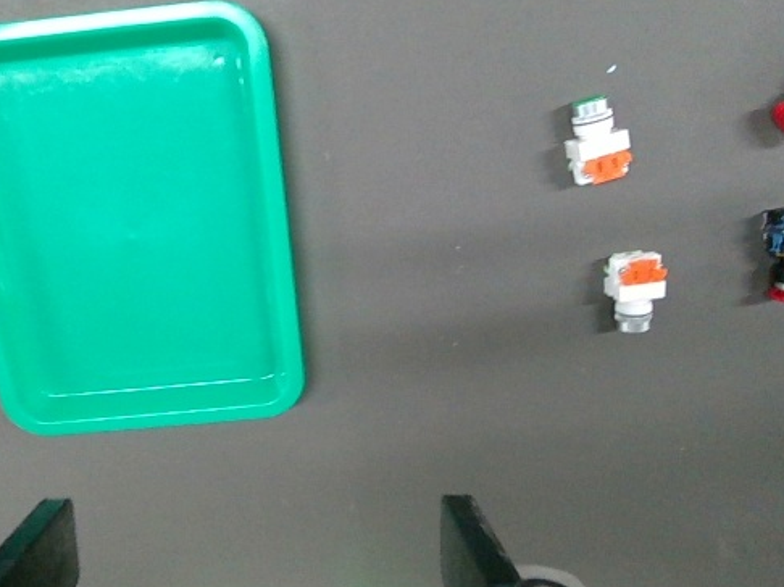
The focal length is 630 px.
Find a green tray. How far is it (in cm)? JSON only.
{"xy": [104, 142], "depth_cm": 49.3}
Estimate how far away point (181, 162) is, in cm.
49.7
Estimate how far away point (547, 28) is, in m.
0.466
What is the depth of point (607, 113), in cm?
46.5
